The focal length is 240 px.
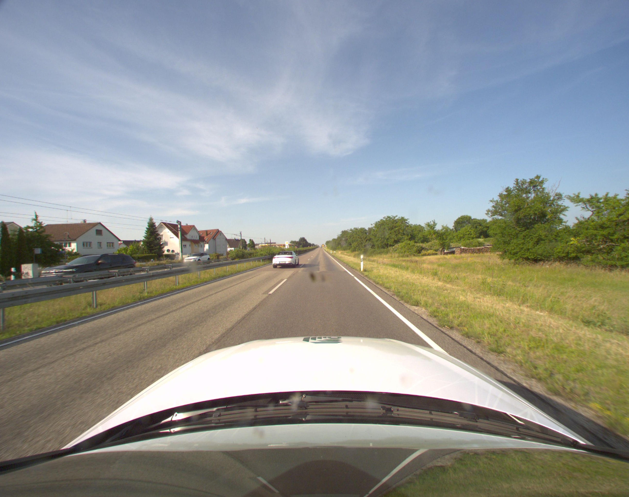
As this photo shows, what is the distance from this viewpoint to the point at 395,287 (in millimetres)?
8888

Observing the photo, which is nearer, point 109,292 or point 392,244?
point 109,292

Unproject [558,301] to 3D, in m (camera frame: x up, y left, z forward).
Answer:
(-1.84, -8.25, 8.09)

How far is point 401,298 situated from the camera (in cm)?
721

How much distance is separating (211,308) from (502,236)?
2288cm

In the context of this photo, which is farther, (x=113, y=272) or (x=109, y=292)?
(x=113, y=272)

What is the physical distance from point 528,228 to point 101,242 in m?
74.7

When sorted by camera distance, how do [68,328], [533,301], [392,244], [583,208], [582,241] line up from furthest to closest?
[392,244] > [583,208] > [582,241] > [533,301] > [68,328]

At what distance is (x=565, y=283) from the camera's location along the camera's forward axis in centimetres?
1177

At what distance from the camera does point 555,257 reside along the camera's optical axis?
15479 millimetres

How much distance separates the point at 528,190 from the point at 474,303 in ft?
64.4

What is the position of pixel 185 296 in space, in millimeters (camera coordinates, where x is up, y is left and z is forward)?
(-1654, 4520, 7942)

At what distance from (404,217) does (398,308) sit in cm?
6498

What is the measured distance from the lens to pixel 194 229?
254 feet

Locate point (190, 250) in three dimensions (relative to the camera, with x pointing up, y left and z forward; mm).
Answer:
(-1026, 40758, 74679)

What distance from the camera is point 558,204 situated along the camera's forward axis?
18231mm

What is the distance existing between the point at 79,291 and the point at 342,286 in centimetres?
807

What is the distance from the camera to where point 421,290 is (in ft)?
28.5

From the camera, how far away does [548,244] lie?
16.3 m

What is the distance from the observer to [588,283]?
11193 mm

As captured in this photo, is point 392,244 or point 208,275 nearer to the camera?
point 208,275

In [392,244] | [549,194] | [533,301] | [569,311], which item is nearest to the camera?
[569,311]

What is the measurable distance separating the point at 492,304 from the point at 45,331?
1082 cm
